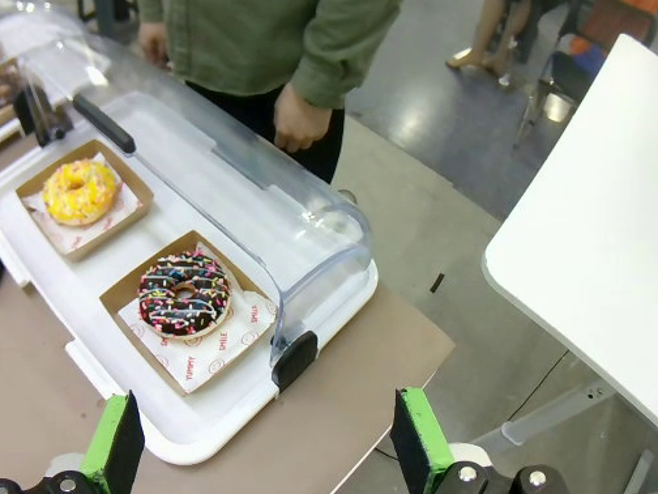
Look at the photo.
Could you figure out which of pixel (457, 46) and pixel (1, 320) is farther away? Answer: Pixel (457, 46).
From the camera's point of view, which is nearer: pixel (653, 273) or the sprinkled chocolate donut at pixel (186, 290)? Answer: The sprinkled chocolate donut at pixel (186, 290).
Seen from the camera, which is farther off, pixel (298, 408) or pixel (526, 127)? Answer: Pixel (526, 127).
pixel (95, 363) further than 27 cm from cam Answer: Yes.
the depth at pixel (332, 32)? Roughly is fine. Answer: About 55 cm.
